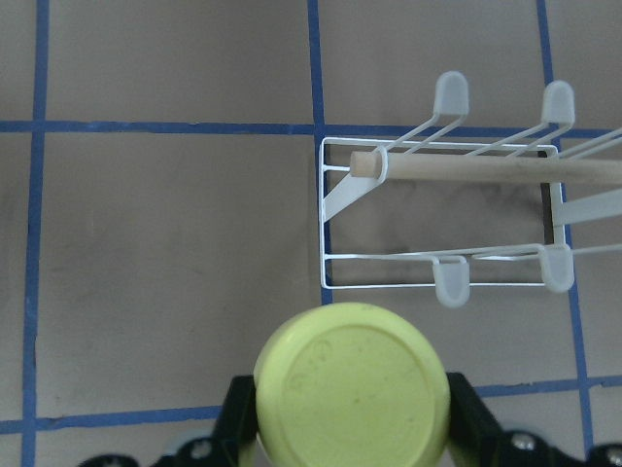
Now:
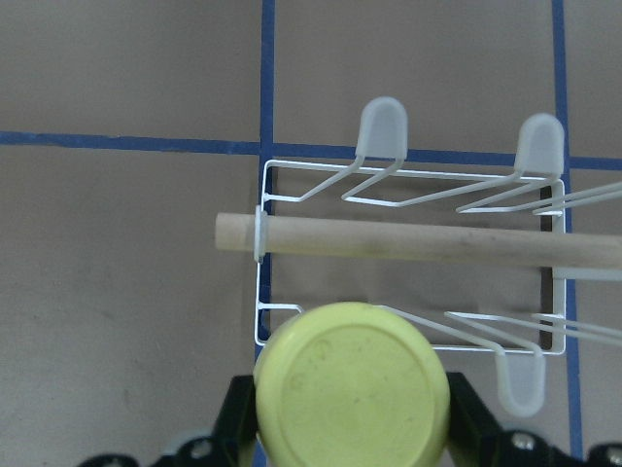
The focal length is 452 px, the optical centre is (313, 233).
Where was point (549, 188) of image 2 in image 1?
[544, 152]
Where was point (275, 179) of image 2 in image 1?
[328, 154]
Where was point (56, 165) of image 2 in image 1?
[147, 149]
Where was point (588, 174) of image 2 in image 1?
[574, 142]
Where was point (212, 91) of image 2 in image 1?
[272, 84]
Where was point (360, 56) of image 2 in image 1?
[389, 53]
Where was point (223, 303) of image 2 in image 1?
[293, 257]
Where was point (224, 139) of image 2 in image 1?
[284, 123]
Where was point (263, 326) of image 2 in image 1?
[327, 274]
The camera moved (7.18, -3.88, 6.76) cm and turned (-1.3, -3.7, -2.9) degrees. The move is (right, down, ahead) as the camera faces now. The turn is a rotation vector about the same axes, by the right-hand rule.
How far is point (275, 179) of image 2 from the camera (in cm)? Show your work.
In image 1: (328, 154)
Lens distortion: small
Without the rotation = (328, 154) rotated by (1.3, 3.7, 2.9) degrees = (362, 145)
Disparity in x = 362 - 275 = 87 px
Pixels from centre = 362 - 313 = 49 px
Depth = (focal length * move right - pixels from centre * move ahead) / disparity = (452 * 7.18 - 49 * 6.76) / 87 = (3245.36 - 331.24) / 87 = 2914.12 / 87 = 33.5 cm
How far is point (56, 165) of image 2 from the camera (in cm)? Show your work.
In image 1: (147, 149)
Lens distortion: small
Without the rotation = (147, 149) rotated by (1.3, 3.7, 2.9) degrees = (183, 133)
Disparity in x = 183 - 56 = 127 px
Pixels from centre = 183 - 313 = -130 px
Depth = (focal length * move right - pixels from centre * move ahead) / disparity = (452 * 7.18 - (-130) * 6.76) / 127 = (3245.36 - (-878.8)) / 127 = 4124.16 / 127 = 32.5 cm
